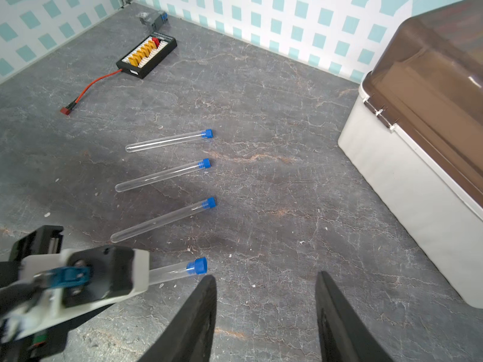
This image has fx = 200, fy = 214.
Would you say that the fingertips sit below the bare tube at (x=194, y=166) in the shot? Yes.
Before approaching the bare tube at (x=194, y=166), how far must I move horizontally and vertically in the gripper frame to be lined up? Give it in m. The gripper should go 0.129m left and 0.065m down.
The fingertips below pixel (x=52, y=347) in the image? No.
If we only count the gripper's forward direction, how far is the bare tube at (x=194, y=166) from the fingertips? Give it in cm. I'd say 27.5cm.
